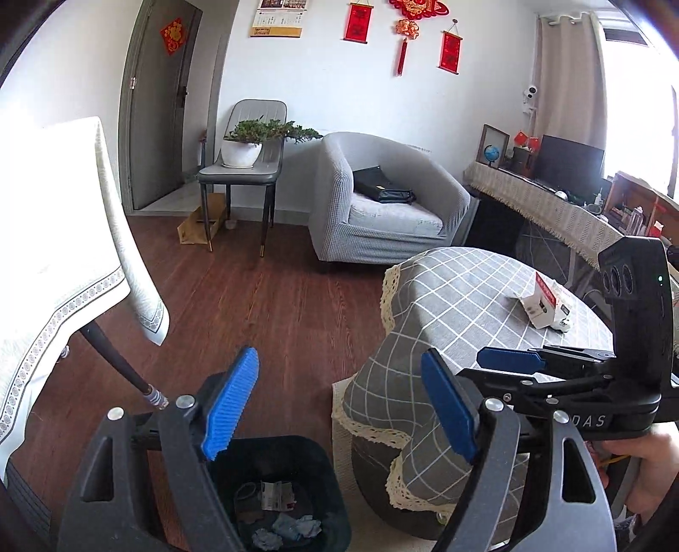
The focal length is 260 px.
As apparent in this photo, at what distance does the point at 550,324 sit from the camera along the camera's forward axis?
0.904ft

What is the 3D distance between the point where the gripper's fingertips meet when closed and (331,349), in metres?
0.783

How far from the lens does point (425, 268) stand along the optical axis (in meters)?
0.356

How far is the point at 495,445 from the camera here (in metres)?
0.055

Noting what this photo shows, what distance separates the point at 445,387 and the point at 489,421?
24 mm

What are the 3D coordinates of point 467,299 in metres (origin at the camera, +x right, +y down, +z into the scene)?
(0.172, 0.023, 0.314)

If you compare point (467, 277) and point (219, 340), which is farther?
point (219, 340)

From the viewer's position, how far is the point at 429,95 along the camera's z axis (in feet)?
4.210

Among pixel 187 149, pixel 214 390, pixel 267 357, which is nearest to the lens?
pixel 214 390

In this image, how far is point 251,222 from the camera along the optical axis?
1678 millimetres

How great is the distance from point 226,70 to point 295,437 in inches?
72.31

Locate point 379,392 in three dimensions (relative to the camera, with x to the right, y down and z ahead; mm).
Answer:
(50, 132, 287)

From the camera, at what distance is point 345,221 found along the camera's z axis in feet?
3.485

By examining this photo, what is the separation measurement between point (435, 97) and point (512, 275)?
1.493 m

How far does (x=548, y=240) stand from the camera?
128.7cm

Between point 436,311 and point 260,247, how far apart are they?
45.97 inches

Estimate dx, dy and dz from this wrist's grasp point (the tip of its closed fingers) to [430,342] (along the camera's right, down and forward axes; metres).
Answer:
(0.091, 0.025, 0.107)

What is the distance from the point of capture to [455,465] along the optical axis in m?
0.169

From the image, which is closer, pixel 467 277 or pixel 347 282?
pixel 467 277

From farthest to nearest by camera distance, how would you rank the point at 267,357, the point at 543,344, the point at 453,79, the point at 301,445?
the point at 453,79, the point at 267,357, the point at 301,445, the point at 543,344

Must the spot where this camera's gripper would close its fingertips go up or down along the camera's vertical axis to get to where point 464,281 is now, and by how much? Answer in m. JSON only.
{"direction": "up", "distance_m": 0.034}

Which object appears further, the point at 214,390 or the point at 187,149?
the point at 187,149

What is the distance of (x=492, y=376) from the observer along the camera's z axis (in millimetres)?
127

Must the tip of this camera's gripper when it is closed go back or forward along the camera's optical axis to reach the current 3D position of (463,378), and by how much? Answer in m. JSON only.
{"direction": "back", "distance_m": 0.038}

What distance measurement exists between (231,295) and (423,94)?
161.4 cm

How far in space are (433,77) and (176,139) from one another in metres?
2.310

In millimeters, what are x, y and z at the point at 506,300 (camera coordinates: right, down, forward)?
(251, 28, 330)
